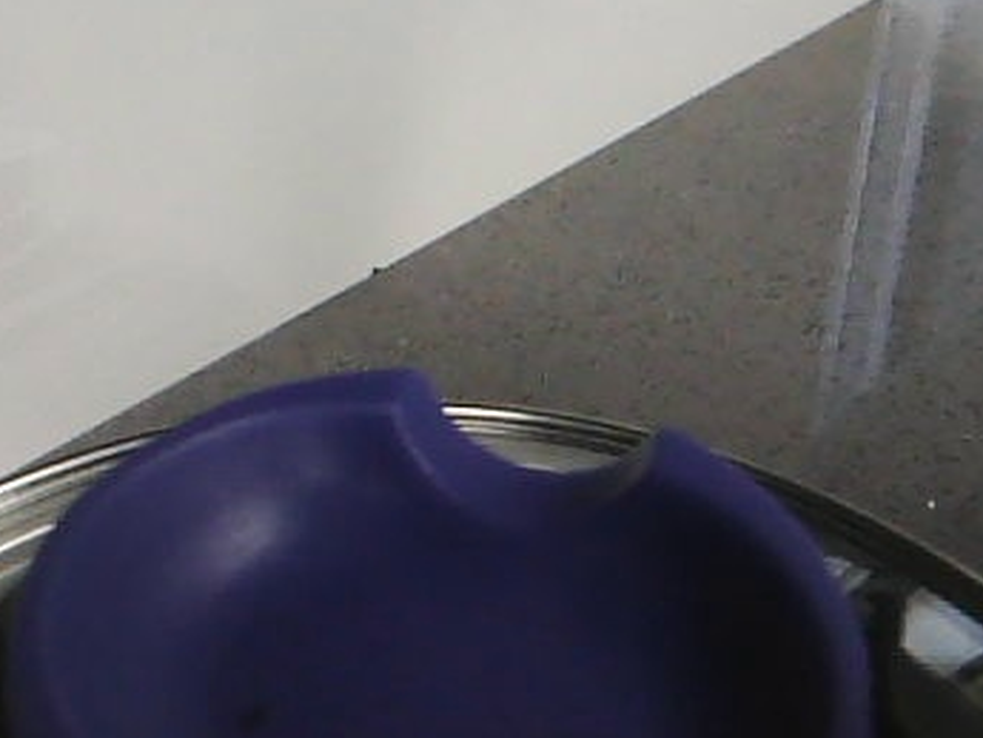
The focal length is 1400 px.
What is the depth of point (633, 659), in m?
0.120
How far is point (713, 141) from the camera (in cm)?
60.7
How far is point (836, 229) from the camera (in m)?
0.546
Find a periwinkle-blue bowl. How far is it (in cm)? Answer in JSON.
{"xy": [400, 719], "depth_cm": 11.6}
